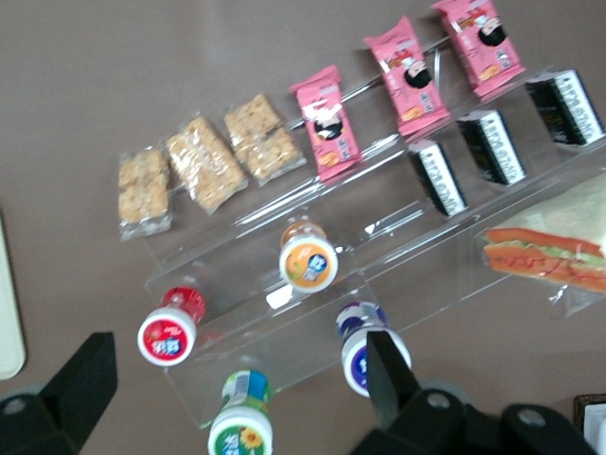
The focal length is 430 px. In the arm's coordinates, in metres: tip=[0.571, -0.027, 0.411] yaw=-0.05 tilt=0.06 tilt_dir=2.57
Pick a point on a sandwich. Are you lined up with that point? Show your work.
Sandwich: at (564, 240)
Where the gripper would land: (282, 197)
Error right in the picture ≈ 0.230 m
Error up in the picture ≈ -0.011 m
Picture right, in the arm's axes = (cos(yaw), sin(yaw)) = (cos(-0.05), sin(-0.05)) = (0.999, -0.050)
Picture up, in the arm's axes = (-sin(yaw), cos(yaw)) = (0.050, 0.999)
Move = error right * picture right + error up * picture up = 0.230 * (0.999, -0.050) + (-0.011) * (0.050, 0.999) = (0.229, -0.022) m
Target = tip + move = (0.571, -0.027) + (0.229, -0.022) = (0.800, -0.049) m
Distance to move = sqrt(0.229^2 + (-0.022)^2) = 0.230 m
Lined up (within 0.02 m)? 0.230 >= 0.02, so no
